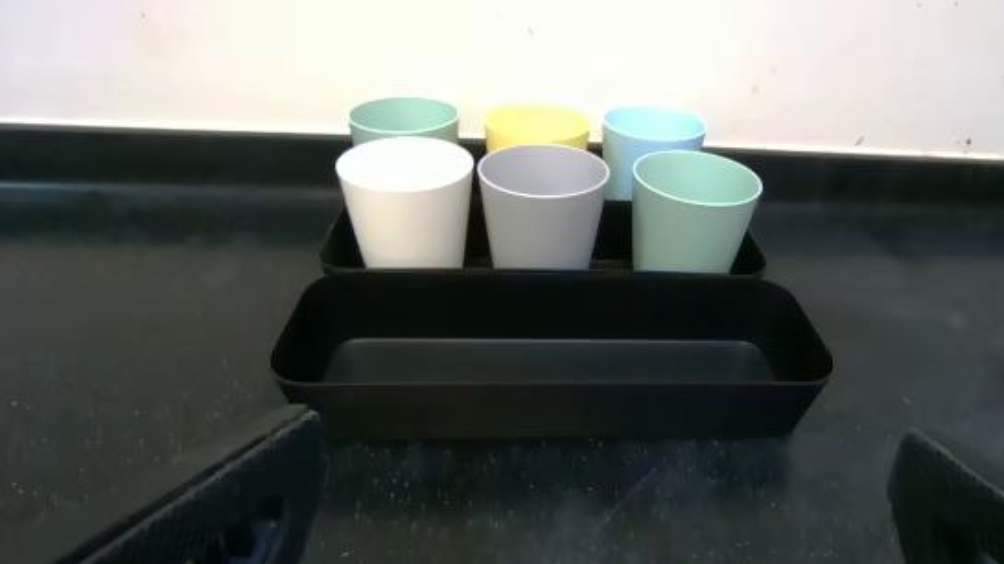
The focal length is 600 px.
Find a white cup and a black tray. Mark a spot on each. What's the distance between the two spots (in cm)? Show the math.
White cup: pixel (428, 216), depth ≈ 34.3 cm
Black tray: pixel (444, 354), depth ≈ 34.7 cm
Offset across the image ≈ 8.0 cm
Depth offset = 34.7 - 34.3 = 0.4 cm
Distance = sqrt(offset across the image^2 + depth offset^2) = sqrt(8.0^2 + 0.4^2) = 8.0 cm
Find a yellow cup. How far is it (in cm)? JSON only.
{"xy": [522, 124], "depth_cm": 47.6}
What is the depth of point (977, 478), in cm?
7.1
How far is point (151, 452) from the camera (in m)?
0.275
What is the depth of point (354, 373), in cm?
32.9
